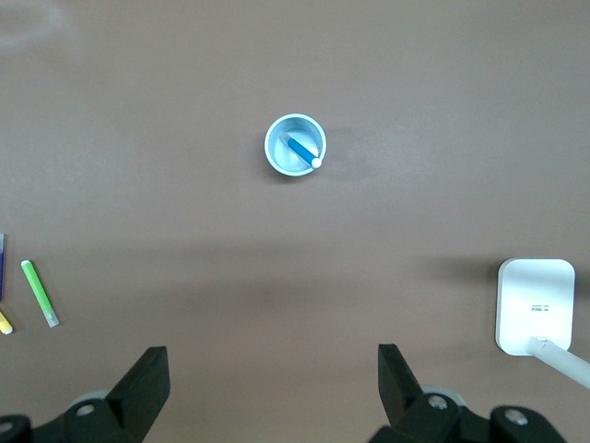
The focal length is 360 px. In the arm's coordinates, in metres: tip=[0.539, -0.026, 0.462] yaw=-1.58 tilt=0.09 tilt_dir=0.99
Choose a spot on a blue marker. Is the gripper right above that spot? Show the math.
Blue marker: pixel (298, 148)
Spot straight below the gripper: (309, 239)
Offset right in the image ≈ -0.013 m
Offset up in the image ≈ 0.149 m
Image right, in the arm's axes = (cos(yaw), sin(yaw)) = (cos(-1.58), sin(-1.58)) = (-0.009, -1.000)
Image up, in the arm's axes = (-sin(yaw), cos(yaw)) = (1.000, -0.009)
Move = offset right × image right + offset up × image up = -0.013 × (-0.009, -1.000) + 0.149 × (1.000, -0.009) = (0.149, 0.012) m
Target = tip + move = (0.539, -0.026) + (0.149, 0.012) = (0.688, -0.014) m
Length of the move = √(0.149² + 0.012²) = 0.149 m
Lined up (within 0.02 m)? 0.149 ≥ 0.02, so no
